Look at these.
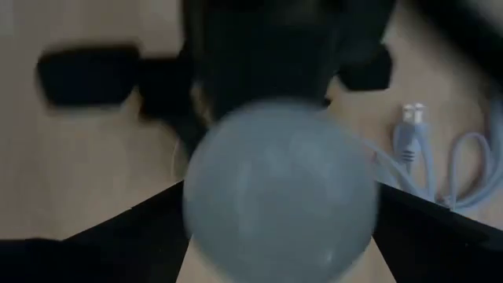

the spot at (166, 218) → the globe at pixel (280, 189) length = 3.7 centimeters
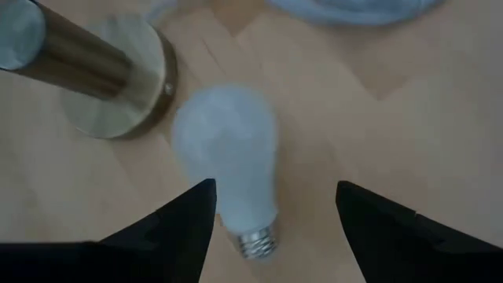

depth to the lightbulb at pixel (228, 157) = 16.1 centimeters
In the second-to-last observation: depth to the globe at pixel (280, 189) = 7.0 centimeters
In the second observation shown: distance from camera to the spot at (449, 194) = 13.8 centimeters
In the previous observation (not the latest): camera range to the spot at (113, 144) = 19.8 centimeters
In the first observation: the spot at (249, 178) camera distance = 7.1 centimeters
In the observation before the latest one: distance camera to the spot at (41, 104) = 18.7 centimeters
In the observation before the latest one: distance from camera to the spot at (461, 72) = 24.6 centimeters
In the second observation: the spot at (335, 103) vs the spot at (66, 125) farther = the spot at (66, 125)
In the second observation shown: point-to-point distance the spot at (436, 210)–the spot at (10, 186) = 33.0 centimeters
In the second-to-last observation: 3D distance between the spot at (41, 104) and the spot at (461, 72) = 36.5 centimeters
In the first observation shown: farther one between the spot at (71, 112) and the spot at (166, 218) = the spot at (71, 112)
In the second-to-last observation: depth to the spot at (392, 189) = 9.3 centimeters
